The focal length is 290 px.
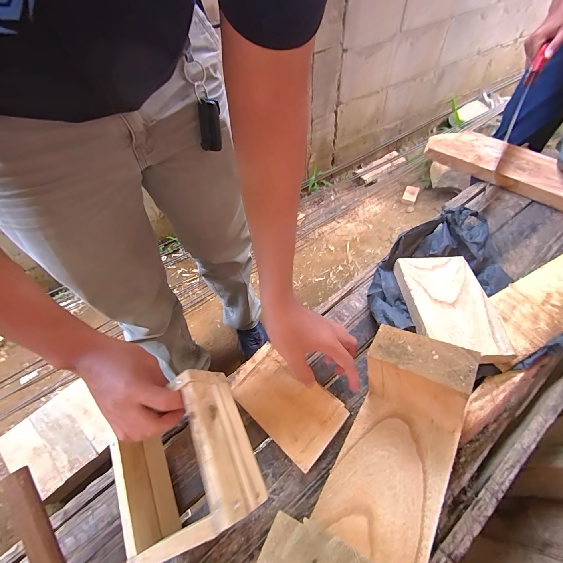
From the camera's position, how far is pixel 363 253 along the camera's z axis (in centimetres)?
136.9

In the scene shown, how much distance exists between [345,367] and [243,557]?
0.249 m

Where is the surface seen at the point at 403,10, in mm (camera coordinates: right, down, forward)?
(516, -1143, 1229)

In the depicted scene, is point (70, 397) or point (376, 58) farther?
point (376, 58)

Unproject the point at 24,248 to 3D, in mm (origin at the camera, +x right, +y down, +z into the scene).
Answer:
(-391, -50, 444)

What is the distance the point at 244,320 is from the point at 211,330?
8.76 inches

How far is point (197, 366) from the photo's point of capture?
0.913 metres

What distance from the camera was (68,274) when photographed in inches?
18.96

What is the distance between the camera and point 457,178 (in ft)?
4.830

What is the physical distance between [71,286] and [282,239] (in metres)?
0.397

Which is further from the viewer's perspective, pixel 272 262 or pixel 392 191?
pixel 392 191

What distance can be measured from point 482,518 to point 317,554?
0.803 ft

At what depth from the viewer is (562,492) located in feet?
1.383

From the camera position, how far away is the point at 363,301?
517 mm

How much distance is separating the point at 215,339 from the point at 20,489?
2.559ft

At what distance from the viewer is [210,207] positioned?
1.865ft

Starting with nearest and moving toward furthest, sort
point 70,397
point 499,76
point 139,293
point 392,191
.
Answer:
point 139,293 < point 70,397 < point 392,191 < point 499,76

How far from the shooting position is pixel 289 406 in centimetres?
41.9

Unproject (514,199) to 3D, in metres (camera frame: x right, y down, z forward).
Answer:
(0.494, -0.175, 0.617)

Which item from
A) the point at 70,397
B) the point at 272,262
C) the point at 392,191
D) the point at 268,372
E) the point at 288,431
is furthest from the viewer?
the point at 392,191

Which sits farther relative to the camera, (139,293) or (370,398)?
(139,293)

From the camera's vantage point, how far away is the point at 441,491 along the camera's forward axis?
32.2 cm

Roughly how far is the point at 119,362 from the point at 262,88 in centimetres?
33.1
